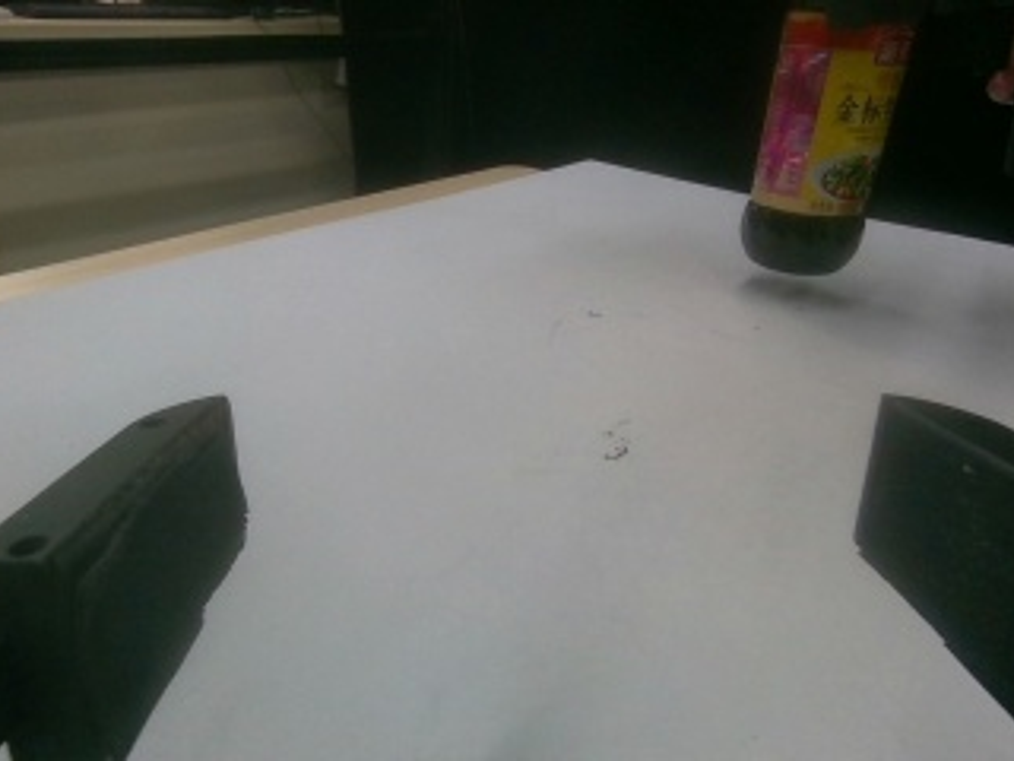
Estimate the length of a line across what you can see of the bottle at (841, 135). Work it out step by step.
Actual span ≈ 5.7 cm
Edge pixels: (767, 120), (882, 144)
Apparent span = √((882 − 767)² + (144 − 120)²) = 117 px
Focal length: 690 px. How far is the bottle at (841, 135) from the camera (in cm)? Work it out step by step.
Distance from the camera = focal length × actual span ÷ apparent span = 690 × 5.7 ÷ 117 = 33.6 cm
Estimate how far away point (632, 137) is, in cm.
102.1
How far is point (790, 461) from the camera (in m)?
0.265
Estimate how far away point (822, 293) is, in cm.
42.0
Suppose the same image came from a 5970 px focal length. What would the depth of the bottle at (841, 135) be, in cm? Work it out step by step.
Distance from the camera = focal length × actual span ÷ apparent span = 5970 × 5.7 ÷ 117 = 290.8 cm
